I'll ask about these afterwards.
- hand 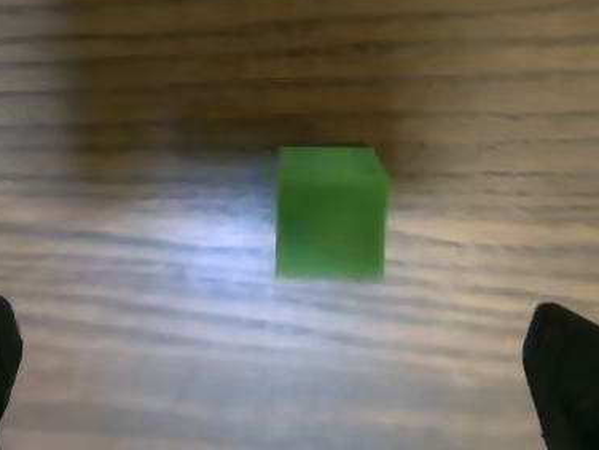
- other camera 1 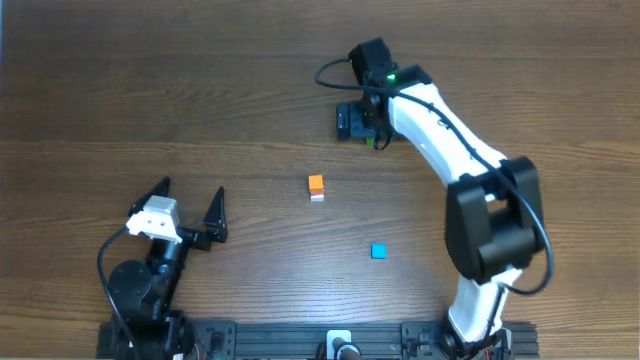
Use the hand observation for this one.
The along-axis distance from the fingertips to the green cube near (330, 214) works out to 32 mm.
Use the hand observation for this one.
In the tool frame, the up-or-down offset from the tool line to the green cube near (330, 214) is 5 mm up.
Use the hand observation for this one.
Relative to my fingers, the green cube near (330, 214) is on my right.
